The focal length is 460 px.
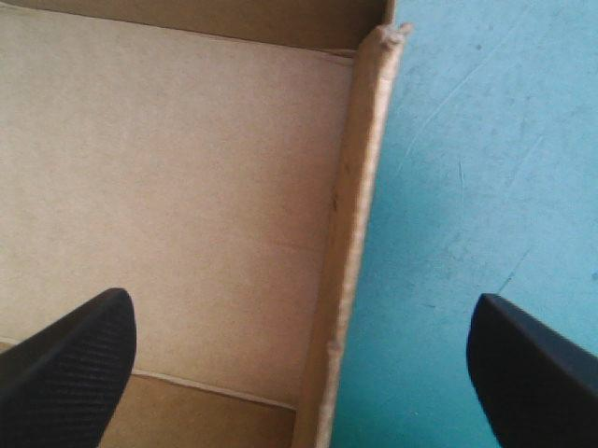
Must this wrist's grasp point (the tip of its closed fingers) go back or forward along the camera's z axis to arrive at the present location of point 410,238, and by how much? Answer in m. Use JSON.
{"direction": "forward", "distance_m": 0.096}

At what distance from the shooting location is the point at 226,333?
9.29 inches

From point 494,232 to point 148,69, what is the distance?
180 millimetres

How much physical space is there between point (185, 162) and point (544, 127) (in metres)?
0.165

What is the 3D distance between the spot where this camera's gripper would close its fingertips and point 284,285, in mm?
107

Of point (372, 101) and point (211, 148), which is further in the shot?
point (211, 148)

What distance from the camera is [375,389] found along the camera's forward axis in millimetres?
232

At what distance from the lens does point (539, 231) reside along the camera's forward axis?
0.211 metres

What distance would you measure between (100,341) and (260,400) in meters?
0.156

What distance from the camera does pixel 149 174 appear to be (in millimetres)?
229

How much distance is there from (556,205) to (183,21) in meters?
0.185

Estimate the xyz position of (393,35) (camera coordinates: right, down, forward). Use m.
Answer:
(0.021, -0.037, 0.103)

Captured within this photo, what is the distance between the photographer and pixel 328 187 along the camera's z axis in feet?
0.719

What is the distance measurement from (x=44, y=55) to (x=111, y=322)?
17.6 centimetres

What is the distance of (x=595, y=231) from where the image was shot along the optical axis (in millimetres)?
208

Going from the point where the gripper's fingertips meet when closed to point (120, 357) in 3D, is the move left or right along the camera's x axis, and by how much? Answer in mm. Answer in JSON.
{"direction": "left", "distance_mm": 44}

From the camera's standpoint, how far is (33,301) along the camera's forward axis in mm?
246

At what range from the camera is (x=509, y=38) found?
0.661ft

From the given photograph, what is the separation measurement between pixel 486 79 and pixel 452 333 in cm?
11.9

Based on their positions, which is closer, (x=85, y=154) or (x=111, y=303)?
(x=111, y=303)

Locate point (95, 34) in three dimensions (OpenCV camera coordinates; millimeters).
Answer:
(-97, -81, 223)

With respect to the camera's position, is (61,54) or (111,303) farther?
(61,54)

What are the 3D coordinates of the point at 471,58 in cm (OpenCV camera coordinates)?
(7.6, -6.3, 20.4)

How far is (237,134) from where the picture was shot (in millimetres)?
221

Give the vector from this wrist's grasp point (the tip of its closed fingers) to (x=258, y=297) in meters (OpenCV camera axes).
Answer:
(-0.021, 0.016, 0.109)
